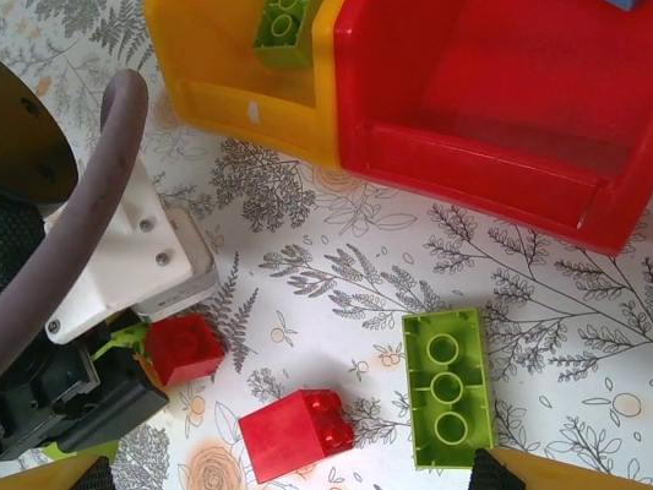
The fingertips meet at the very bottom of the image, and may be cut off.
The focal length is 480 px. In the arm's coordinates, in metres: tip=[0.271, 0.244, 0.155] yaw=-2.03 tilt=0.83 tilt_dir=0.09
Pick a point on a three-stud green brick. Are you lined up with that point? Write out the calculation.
Three-stud green brick: at (442, 386)
Where the gripper would land if lowered straight down: (437, 439)
Gap right in the picture ≈ 0.004 m
Gap up in the picture ≈ 0.022 m
Picture right, in the arm's axes = (cos(yaw), sin(yaw)) = (cos(-2.03), sin(-2.03)) = (-0.443, -0.896)
Picture up, in the arm's axes = (-sin(yaw), cos(yaw)) = (0.896, -0.443)
Move = gap right × picture right + gap up × picture up = 0.004 × (-0.443, -0.896) + 0.022 × (0.896, -0.443) = (0.018, -0.013) m
Target = tip + move = (0.271, 0.244) + (0.018, -0.013) = (0.289, 0.231) m
Distance to move = √(0.018² + (-0.013)²) = 0.022 m
Lined up (within 0.02 m)? 0.022 ≥ 0.02, so no
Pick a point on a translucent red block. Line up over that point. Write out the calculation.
Translucent red block: at (297, 436)
Where the gripper would land if lowered straight down: (437, 439)
Gap right in the picture ≈ -0.059 m
Gap up in the picture ≈ 0.001 m
Picture right, in the arm's axes = (cos(yaw), sin(yaw)) = (cos(-2.03), sin(-2.03)) = (-0.443, -0.896)
Picture up, in the arm's axes = (-sin(yaw), cos(yaw)) = (0.896, -0.443)
Move = gap right × picture right + gap up × picture up = -0.059 × (-0.443, -0.896) + 0.001 × (0.896, -0.443) = (0.027, 0.052) m
Target = tip + move = (0.271, 0.244) + (0.027, 0.052) = (0.298, 0.296) m
Distance to move = √(0.027² + 0.052²) = 0.059 m
Already lined up (within 0.02 m)? 0.059 ≥ 0.02, so no
